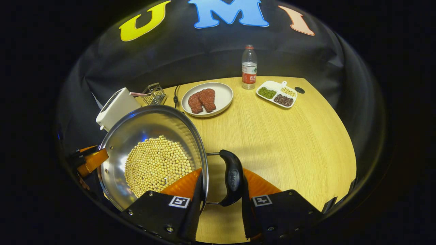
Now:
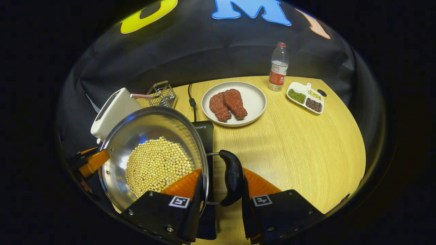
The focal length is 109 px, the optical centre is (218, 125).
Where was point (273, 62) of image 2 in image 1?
[243, 63]
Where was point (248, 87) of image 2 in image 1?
[222, 86]
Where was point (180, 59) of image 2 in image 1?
[169, 64]
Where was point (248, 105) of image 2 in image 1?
[219, 101]
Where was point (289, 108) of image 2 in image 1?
[256, 103]
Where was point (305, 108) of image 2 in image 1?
[273, 103]
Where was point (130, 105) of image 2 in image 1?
[130, 103]
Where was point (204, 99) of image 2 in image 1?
[185, 97]
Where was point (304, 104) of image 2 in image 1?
[271, 99]
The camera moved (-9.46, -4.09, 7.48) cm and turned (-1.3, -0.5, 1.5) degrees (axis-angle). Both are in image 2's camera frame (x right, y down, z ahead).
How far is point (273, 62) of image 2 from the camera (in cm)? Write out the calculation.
In image 1: (243, 63)
Lens distortion: too large to triangulate
Depth by eye ≈ 28.0 cm
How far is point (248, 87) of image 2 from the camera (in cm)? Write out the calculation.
In image 1: (222, 86)
Lens distortion: too large to triangulate
Depth by eye ≈ 37.4 cm
